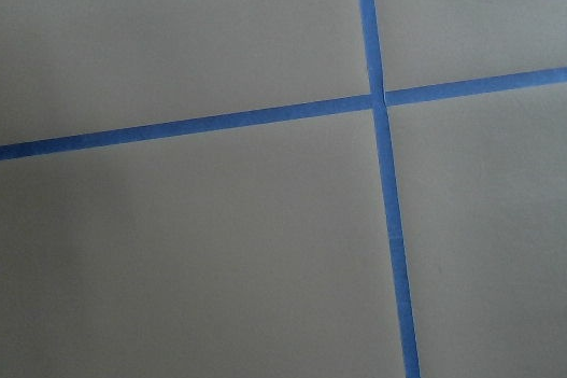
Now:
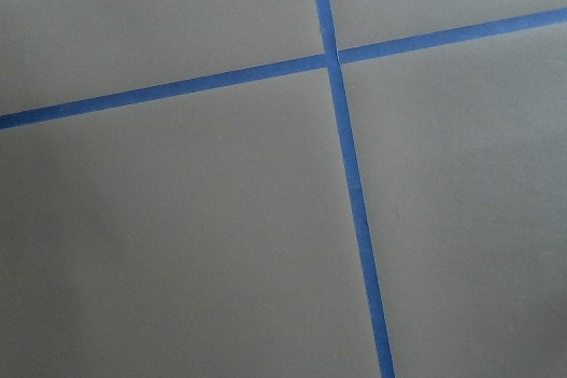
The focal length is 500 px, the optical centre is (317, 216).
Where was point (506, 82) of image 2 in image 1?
[563, 134]
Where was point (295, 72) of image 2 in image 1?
[338, 113]
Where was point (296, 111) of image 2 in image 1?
[337, 154]
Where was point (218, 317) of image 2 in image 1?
[245, 366]
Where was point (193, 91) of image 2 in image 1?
[227, 127]
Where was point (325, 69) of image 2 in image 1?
[370, 111]
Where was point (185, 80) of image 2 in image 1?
[219, 115]
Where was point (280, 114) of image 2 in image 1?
[320, 157]
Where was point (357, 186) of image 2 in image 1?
[398, 237]
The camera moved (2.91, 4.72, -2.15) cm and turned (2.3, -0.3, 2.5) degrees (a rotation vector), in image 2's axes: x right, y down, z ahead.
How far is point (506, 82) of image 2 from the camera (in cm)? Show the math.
Same point in image 1: (563, 134)
Lens distortion: small
With the camera's turn undone = (563, 134) rotated by (-2.3, 0.3, -2.5) degrees = (561, 144)
Parallax in y = 144 - 82 = 62 px
Pixels from centre = 144 - 216 = -72 px
Depth = (focal length * move down - pixels from centre * move ahead) / parallax = (500 * 4.72 - (-72) * (-2.15)) / 62 = (2360 - 154.8) / 62 = 2205.2 / 62 = 35.6 cm
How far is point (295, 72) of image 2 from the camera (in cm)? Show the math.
Same point in image 1: (338, 113)
Lens distortion: small
With the camera's turn undone = (338, 113) rotated by (-2.3, 0.3, -2.5) degrees = (336, 133)
Parallax in y = 133 - 72 = 61 px
Pixels from centre = 133 - 216 = -83 px
Depth = (focal length * move down - pixels from centre * move ahead) / parallax = (500 * 4.72 - (-83) * (-2.15)) / 61 = (2360 - 178.45) / 61 = 2181.55 / 61 = 35.8 cm
